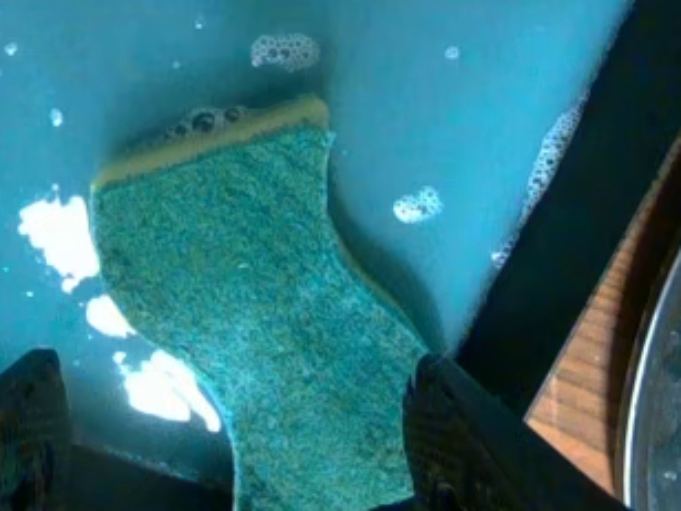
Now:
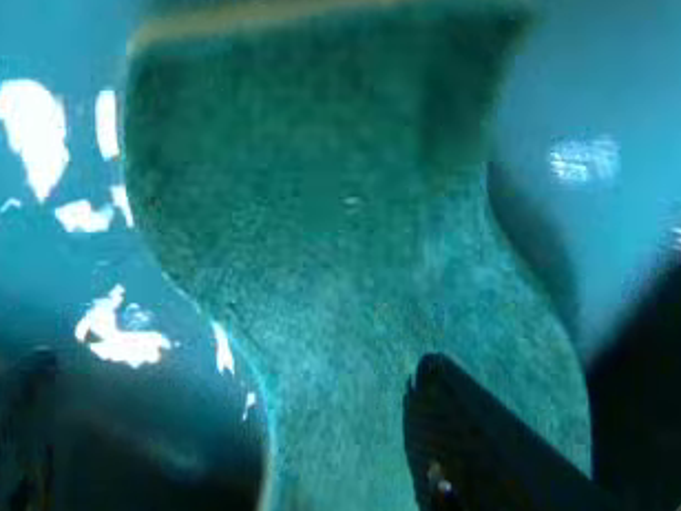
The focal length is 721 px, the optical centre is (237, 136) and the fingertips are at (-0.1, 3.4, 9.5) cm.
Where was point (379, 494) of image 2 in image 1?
[309, 471]
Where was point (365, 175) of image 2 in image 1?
[249, 248]
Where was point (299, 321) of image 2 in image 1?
[230, 352]
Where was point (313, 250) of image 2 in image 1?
[226, 301]
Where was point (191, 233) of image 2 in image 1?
[147, 301]
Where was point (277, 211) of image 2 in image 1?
[198, 279]
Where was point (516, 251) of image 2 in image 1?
[373, 282]
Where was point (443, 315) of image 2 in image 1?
[323, 334]
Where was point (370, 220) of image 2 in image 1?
[258, 277]
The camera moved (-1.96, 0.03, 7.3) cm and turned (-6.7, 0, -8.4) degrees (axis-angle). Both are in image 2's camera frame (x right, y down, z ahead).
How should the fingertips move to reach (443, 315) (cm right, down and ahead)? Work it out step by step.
Match in image 1: (323, 334)
Lens distortion: small
Corrected for the turn = (323, 334) rotated by (6.7, 0, 8.4) degrees = (298, 256)
Parallax in x = 298 − 443 = -145 px
Pixels from centre = 298 − 237 = 61 px
Depth = (focal length × move right − pixels from centre × move ahead) ÷ parallax = (721 × (-1.96) − 61 × 7.3) ÷ (-145) = (-1413.16 − 445.3) ÷ (-145) = -1858.46 ÷ (-145) = 12.8 cm
Right of the camera = (x − centre x) × depth ÷ focal length = (443 − 237) × 12.8 ÷ 721 = 3.7 cm
Down from the camera = (y − centre y) × depth ÷ focal length = (315 − 136) × 12.8 ÷ 721 = 3.2 cm
Offset = (right, down, depth) − fingertips = (3.7, 3.2, 12.8) − (-0.1, 3.4, 9.5) = (3.8, -0.2, 3.3) cm
Between the fingers? no
